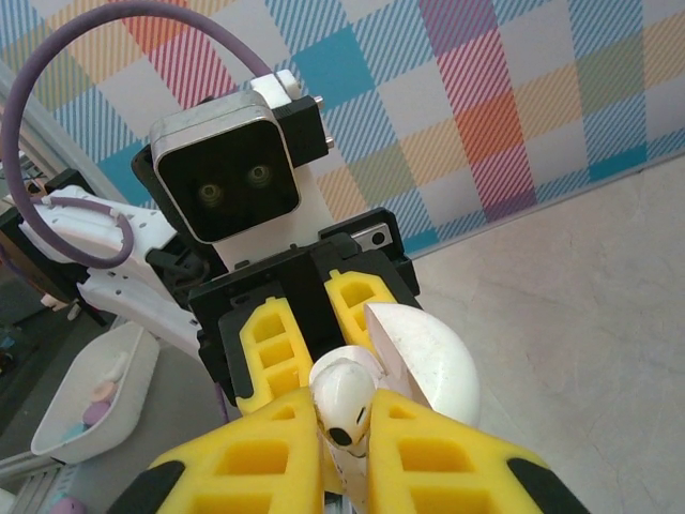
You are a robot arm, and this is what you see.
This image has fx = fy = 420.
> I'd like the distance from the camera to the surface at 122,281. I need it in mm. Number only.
411
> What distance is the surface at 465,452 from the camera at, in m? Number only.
0.068
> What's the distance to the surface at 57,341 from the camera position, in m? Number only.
2.974
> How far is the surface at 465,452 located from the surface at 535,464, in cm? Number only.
1.1
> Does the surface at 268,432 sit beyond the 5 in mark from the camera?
No
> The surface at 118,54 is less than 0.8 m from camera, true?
Yes
